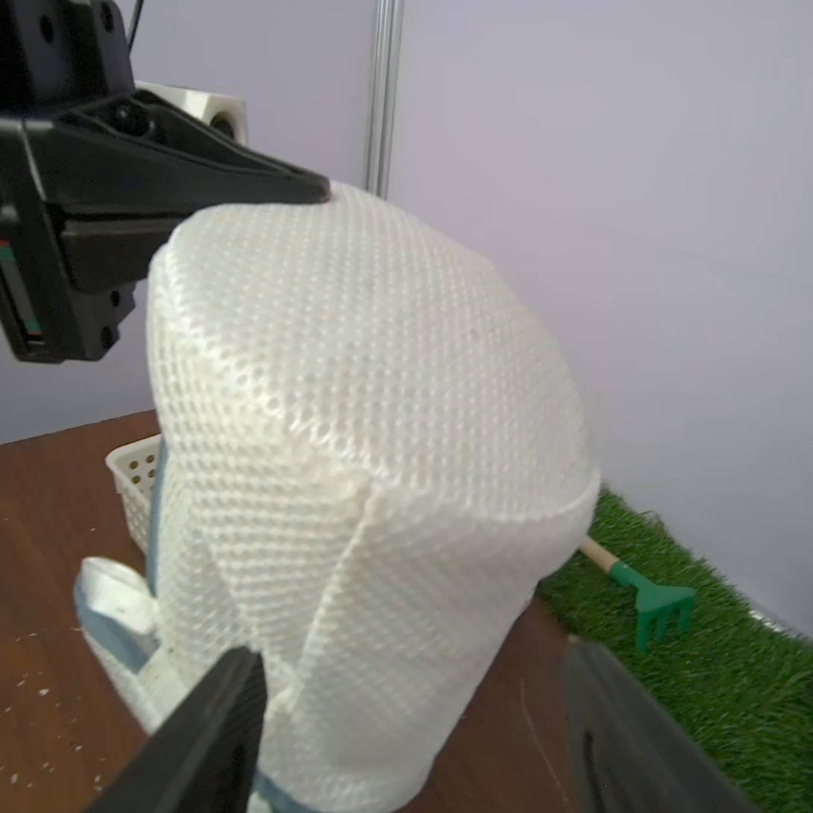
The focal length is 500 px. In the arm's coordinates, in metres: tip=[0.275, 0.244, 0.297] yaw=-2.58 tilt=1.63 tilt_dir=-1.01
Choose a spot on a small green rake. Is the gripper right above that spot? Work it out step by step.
Small green rake: pixel (656, 606)
Going straight down, the gripper lands: below the image
Gap right in the image ≈ 0.246 m
Gap up in the image ≈ 0.263 m
Image right, in the arm's axes = (cos(yaw), sin(yaw)) = (cos(-2.58), sin(-2.58)) = (-0.846, -0.533)
Image up, in the arm's axes = (-sin(yaw), cos(yaw)) = (0.533, -0.846)
Move = gap right × image right + gap up × image up = 0.246 × (-0.846, -0.533) + 0.263 × (0.533, -0.846) = (-0.068, -0.354) m
Target = tip + move = (0.275, 0.244) + (-0.068, -0.354) = (0.207, -0.110) m
Length of the move = √((-0.068)² + (-0.354)²) = 0.360 m
Lined up (within 0.02 m)? 0.360 ≥ 0.02, so no
